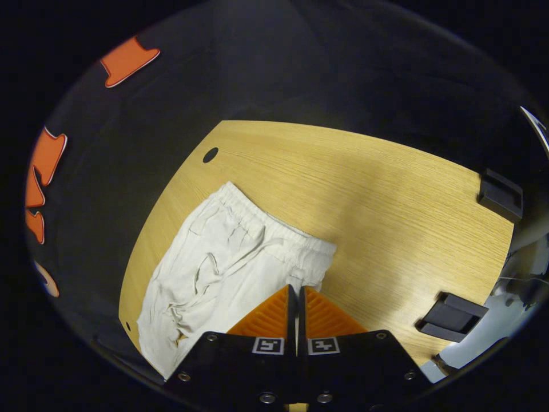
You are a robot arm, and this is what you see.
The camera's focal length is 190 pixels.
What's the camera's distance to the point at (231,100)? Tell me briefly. The depth is 50.3 cm.
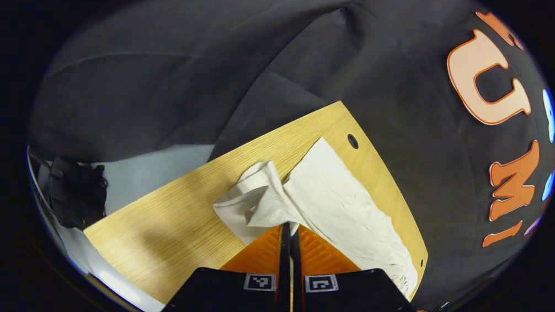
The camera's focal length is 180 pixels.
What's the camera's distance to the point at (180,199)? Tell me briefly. The depth is 19.9 cm.
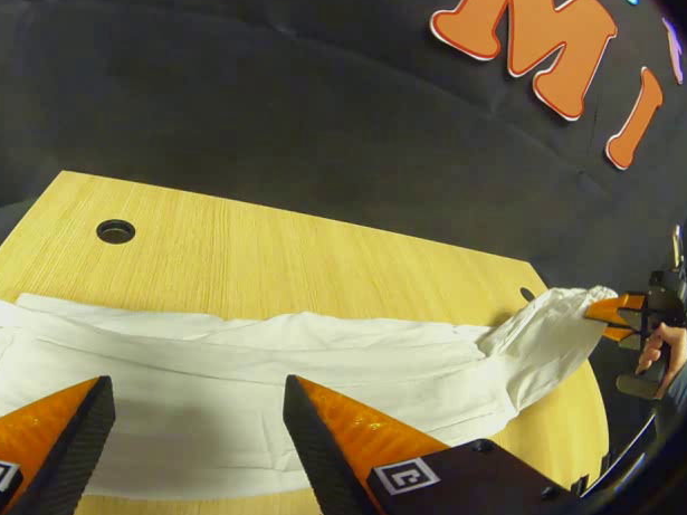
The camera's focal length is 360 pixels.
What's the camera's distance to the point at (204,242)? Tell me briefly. The depth is 50.5 cm.
